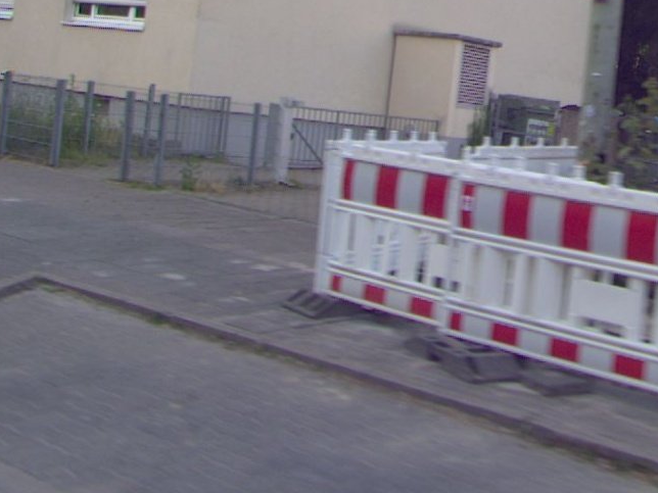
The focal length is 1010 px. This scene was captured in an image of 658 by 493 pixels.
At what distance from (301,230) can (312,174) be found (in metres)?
5.89

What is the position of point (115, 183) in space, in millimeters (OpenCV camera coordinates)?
(-2521, -782, 13245)

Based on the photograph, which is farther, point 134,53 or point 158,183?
point 134,53

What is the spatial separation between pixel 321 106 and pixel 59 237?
9.88 meters

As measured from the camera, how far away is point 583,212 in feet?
17.2

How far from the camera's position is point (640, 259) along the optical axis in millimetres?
5012

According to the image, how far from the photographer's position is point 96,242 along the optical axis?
9.12 metres

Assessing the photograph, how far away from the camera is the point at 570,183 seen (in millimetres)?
8254

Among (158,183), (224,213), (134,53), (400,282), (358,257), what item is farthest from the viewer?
(134,53)

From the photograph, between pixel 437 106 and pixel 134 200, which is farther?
pixel 437 106

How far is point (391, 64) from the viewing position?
19.6 meters

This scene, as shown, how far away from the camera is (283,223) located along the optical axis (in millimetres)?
11173

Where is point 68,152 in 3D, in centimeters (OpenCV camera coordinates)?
(-360, -133, 1551)

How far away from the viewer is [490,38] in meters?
21.5

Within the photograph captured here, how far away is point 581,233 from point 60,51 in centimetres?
1583

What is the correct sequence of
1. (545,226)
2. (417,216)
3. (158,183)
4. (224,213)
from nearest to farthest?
(545,226)
(417,216)
(224,213)
(158,183)

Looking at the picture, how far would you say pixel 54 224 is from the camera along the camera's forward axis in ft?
32.2

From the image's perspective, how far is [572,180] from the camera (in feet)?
30.5

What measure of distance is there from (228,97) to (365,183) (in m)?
11.0

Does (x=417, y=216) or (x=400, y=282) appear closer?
(x=417, y=216)

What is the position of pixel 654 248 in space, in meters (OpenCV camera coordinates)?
(1.64, 0.02, 4.95)

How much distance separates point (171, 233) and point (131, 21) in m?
9.24

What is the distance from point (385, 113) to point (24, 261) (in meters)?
12.4
